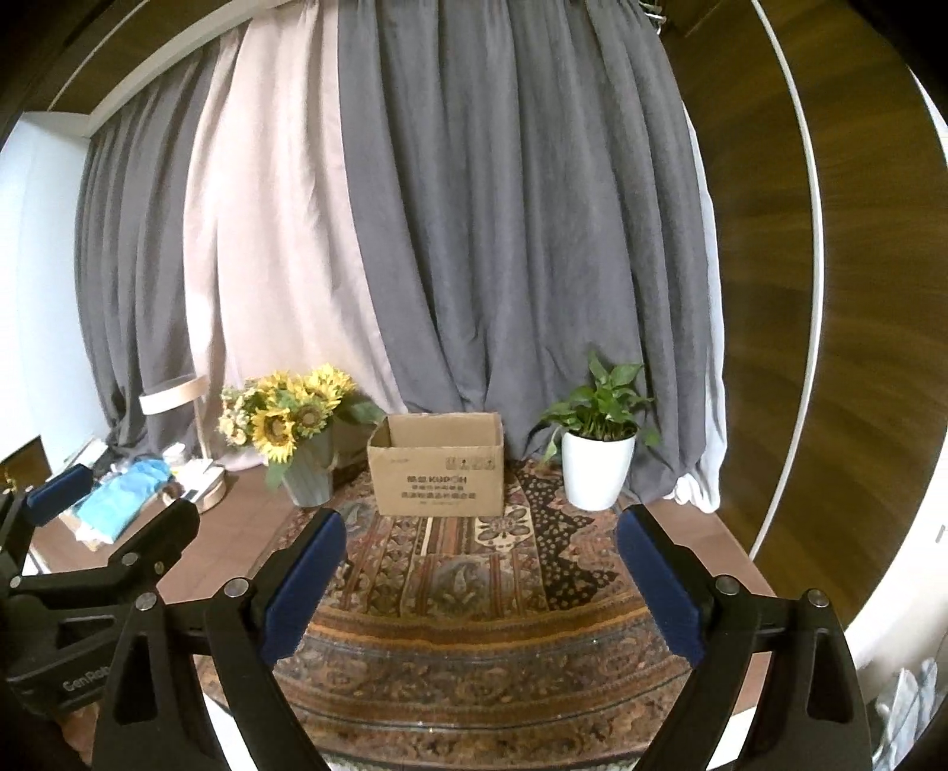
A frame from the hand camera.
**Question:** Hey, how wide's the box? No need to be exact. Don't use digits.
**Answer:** Twenty-three centimetres.

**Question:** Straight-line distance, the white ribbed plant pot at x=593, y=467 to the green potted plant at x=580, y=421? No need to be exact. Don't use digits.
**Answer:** Eight centimetres.

